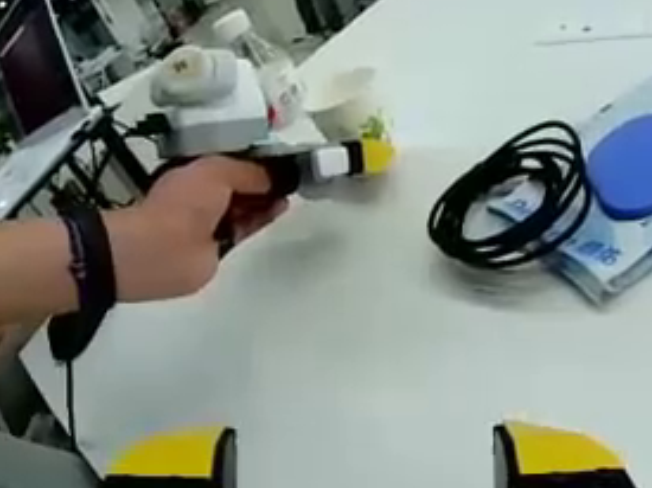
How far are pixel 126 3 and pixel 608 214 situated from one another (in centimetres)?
573.2

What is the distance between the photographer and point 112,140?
0.870 meters

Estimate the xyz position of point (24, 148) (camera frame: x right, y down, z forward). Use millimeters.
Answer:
(-613, -185, 874)

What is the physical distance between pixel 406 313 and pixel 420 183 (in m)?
0.133

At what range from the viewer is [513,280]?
0.272 meters

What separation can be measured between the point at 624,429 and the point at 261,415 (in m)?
0.201

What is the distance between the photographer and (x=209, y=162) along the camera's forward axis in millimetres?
308

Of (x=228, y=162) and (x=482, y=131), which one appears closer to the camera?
(x=228, y=162)

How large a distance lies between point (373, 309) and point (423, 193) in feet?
0.367

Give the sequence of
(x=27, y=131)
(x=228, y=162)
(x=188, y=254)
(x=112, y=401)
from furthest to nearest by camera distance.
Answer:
(x=27, y=131) → (x=112, y=401) → (x=228, y=162) → (x=188, y=254)

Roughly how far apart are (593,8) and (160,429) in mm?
613

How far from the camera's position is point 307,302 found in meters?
0.351

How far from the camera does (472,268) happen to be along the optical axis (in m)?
0.295

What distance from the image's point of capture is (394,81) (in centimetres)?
57.3

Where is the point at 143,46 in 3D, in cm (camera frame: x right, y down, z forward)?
(-203.2, -213.4, 495.2)

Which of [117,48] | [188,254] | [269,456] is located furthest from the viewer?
[117,48]

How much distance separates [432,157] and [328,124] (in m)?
0.092

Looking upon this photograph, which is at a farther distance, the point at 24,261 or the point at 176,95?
the point at 176,95

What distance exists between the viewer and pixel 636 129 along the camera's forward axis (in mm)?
287

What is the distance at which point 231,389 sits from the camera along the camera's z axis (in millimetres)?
321

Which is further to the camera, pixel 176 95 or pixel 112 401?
pixel 112 401

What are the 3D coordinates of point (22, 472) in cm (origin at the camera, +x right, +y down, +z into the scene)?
(-21.7, 16.3, 28.2)

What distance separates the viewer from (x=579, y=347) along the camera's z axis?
0.719 feet
